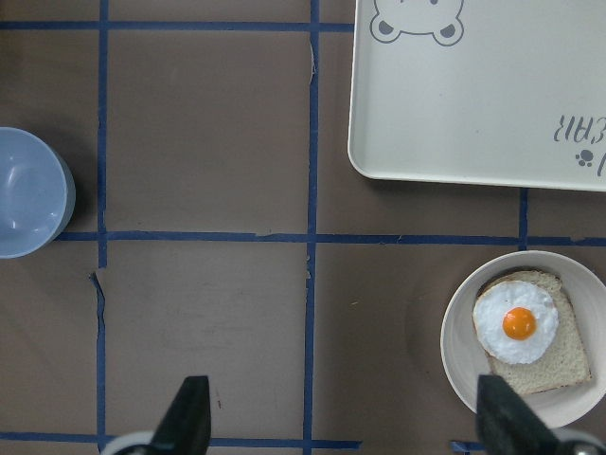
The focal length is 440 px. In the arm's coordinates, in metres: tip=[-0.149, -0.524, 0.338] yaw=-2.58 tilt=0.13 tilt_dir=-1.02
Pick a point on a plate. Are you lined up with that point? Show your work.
Plate: pixel (559, 407)
Where the gripper would land: (319, 284)
Error right in the image ≈ 0.264 m
Error up in the image ≈ -0.140 m
Image right, in the arm's axes = (cos(yaw), sin(yaw)) = (cos(-2.58), sin(-2.58)) = (-0.846, -0.533)
Image up, in the arm's axes = (-sin(yaw), cos(yaw)) = (0.533, -0.846)
Move = error right · image right + error up · image up = 0.264 · (-0.846, -0.533) + (-0.140) · (0.533, -0.846) = (-0.298, -0.022) m
Target = tip + move = (-0.149, -0.524) + (-0.298, -0.022) = (-0.447, -0.546) m
Length of the move = √((-0.298)² + (-0.022)²) = 0.299 m
Lined up (within 0.02 m)? 0.299 ≥ 0.02, so no
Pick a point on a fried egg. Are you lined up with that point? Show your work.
Fried egg: pixel (516, 312)
Where the gripper would land: (319, 284)
Error right in the image ≈ 0.211 m
Error up in the image ≈ -0.031 m
Image right, in the arm's axes = (cos(yaw), sin(yaw)) = (cos(-2.58), sin(-2.58)) = (-0.846, -0.533)
Image up, in the arm's axes = (-sin(yaw), cos(yaw)) = (0.533, -0.846)
Move = error right · image right + error up · image up = 0.211 · (-0.846, -0.533) + (-0.031) · (0.533, -0.846) = (-0.195, -0.086) m
Target = tip + move = (-0.149, -0.524) + (-0.195, -0.086) = (-0.344, -0.610) m
Length of the move = √((-0.195)² + (-0.086)²) = 0.213 m
Lined up (within 0.02 m)? 0.213 ≥ 0.02, so no
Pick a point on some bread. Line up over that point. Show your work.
Bread: pixel (562, 367)
Where the gripper would land: (319, 284)
Error right in the image ≈ 0.267 m
Error up in the image ≈ -0.095 m
Image right, in the arm's axes = (cos(yaw), sin(yaw)) = (cos(-2.58), sin(-2.58)) = (-0.846, -0.533)
Image up, in the arm's axes = (-sin(yaw), cos(yaw)) = (0.533, -0.846)
Move = error right · image right + error up · image up = 0.267 · (-0.846, -0.533) + (-0.095) · (0.533, -0.846) = (-0.277, -0.062) m
Target = tip + move = (-0.149, -0.524) + (-0.277, -0.062) = (-0.426, -0.586) m
Length of the move = √((-0.277)² + (-0.062)²) = 0.284 m
Lined up already (within 0.02 m)? 0.284 ≥ 0.02, so no
